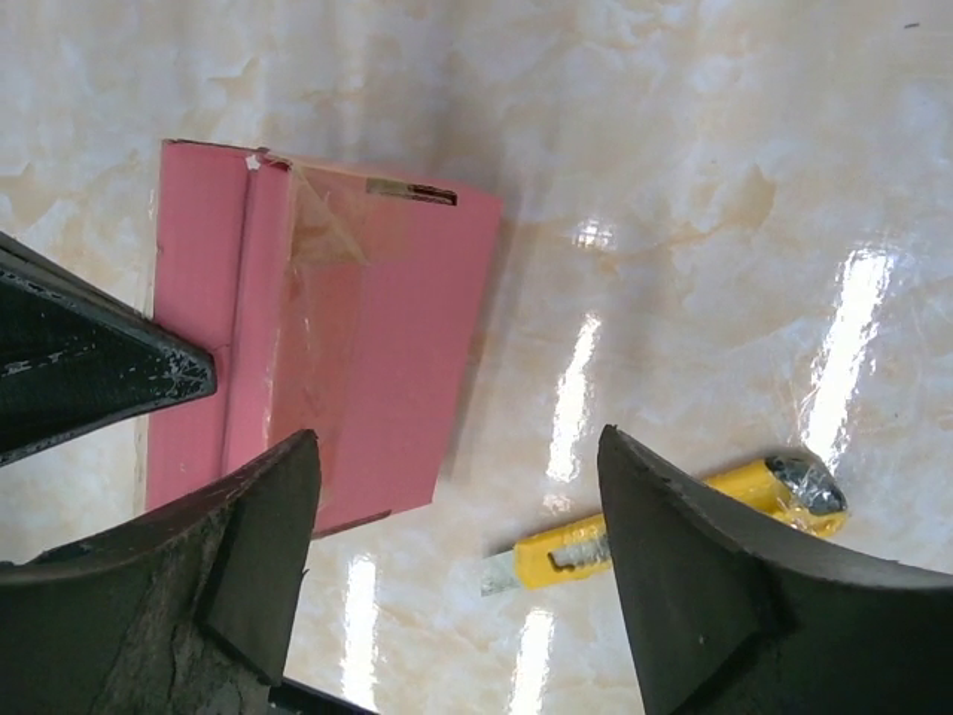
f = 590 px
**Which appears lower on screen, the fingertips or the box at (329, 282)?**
The fingertips are lower in the photo.

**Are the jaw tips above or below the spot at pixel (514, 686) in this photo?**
The jaw tips appear above the spot at pixel (514, 686) in the photo.

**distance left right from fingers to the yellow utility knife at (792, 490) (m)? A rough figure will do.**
I'd say 0.12m right.

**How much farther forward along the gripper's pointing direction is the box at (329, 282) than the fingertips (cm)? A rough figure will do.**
The box at (329, 282): 5cm.

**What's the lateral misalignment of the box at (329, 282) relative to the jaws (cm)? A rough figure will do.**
Roughly 4cm left.

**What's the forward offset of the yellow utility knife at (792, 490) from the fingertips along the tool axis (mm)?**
16mm ahead.

